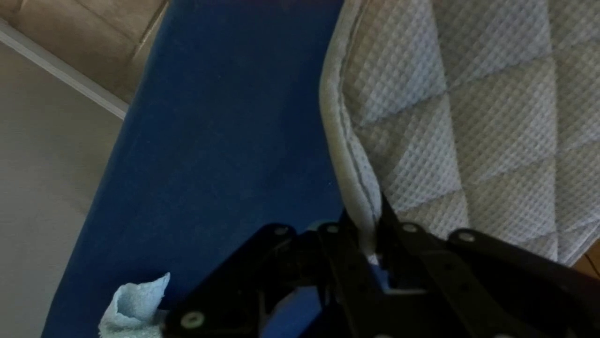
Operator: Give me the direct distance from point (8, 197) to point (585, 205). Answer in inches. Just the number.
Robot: 31.9
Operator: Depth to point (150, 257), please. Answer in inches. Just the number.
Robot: 12.7
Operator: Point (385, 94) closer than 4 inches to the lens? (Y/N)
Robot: N
